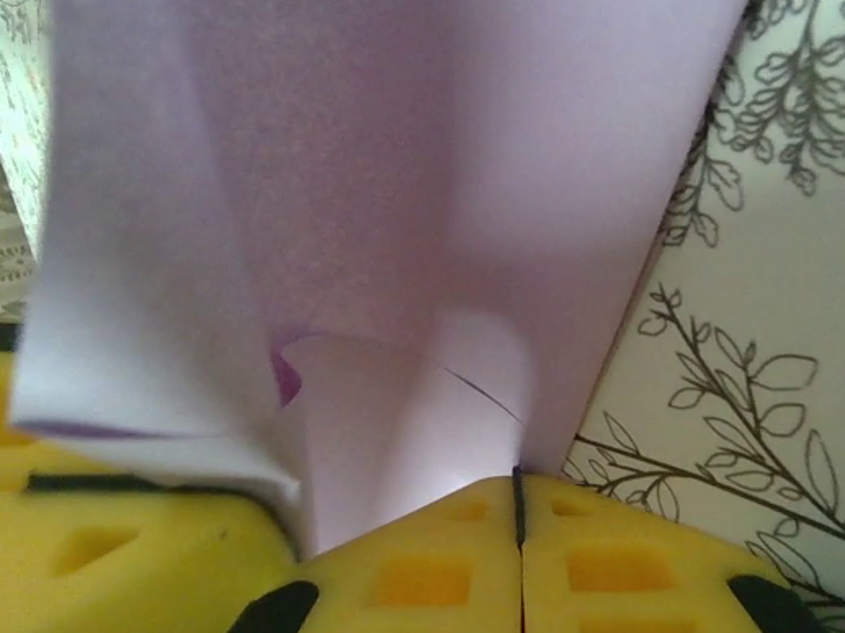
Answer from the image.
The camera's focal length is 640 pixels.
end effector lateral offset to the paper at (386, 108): left by 0.6 in
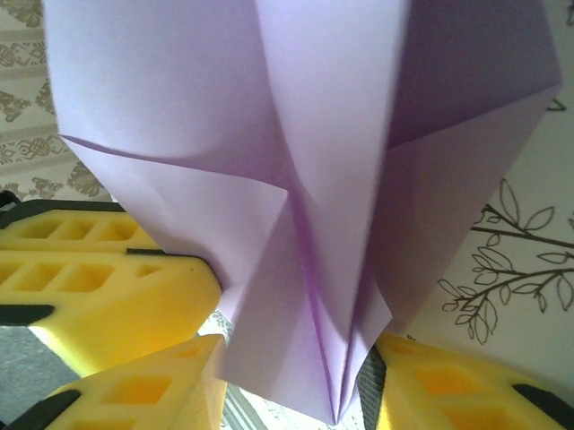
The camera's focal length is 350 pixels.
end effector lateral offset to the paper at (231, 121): left by 0.5 in
